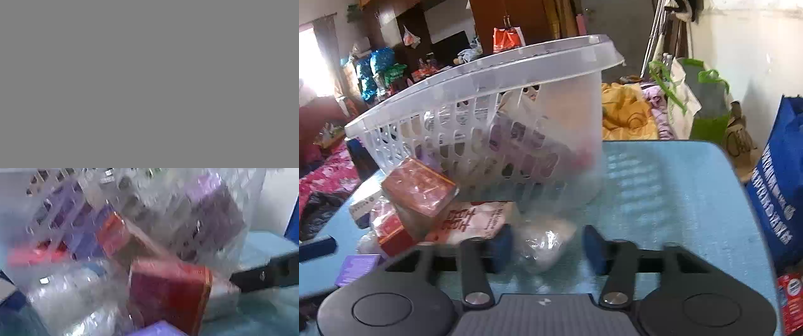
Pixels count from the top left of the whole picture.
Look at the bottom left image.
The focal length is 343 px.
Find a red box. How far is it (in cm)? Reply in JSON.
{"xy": [168, 293], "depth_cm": 20.5}
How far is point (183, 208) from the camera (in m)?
0.274
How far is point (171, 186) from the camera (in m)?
0.256
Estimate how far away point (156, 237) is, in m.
0.279
